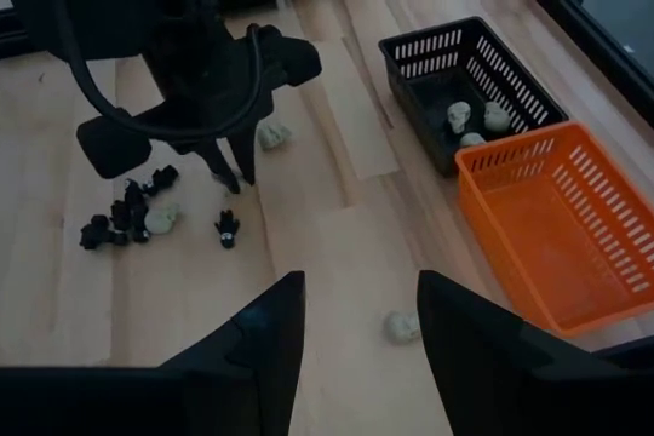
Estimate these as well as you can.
1. Should an alarm that triggers when the pale skull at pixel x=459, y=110 is right of the gripper in the camera view stay silent?
No.
2. After a vertical flip of this frame, where would the orange basket at pixel x=591, y=262 appear: right or left?
Right.
3. Would the centre of the photo get closer to the orange basket at pixel x=591, y=262 if the orange basket at pixel x=591, y=262 were nudged slightly leftward?
Yes.
4. Which side of the pale skull would you tap to send it toward the middle of the picture, left or right?
Right.
